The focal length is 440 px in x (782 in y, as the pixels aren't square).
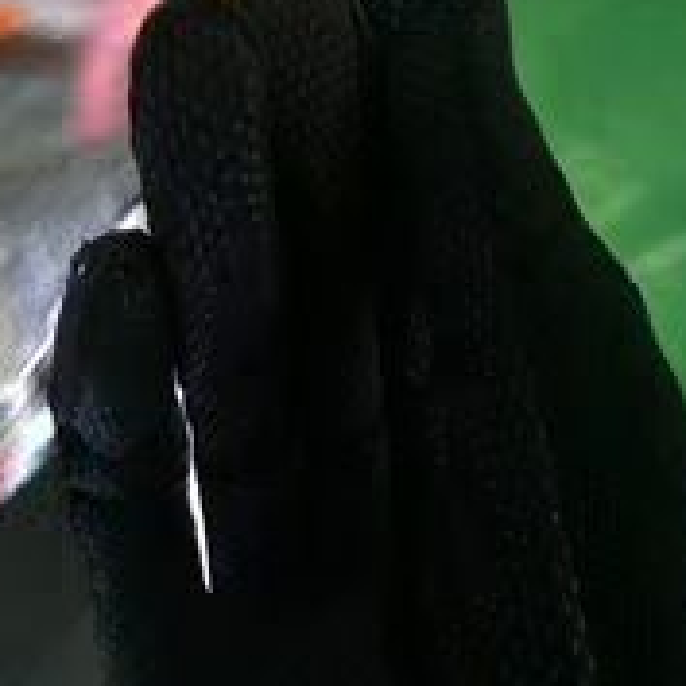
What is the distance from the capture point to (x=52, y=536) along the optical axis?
26.46 inches

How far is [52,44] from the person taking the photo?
0.218 metres

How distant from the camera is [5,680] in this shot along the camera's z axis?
577 mm

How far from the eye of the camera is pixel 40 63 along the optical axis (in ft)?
0.724

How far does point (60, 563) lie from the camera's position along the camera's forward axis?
2.198 ft

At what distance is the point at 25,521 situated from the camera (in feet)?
2.137

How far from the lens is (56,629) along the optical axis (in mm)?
642

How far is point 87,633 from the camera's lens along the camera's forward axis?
674 millimetres
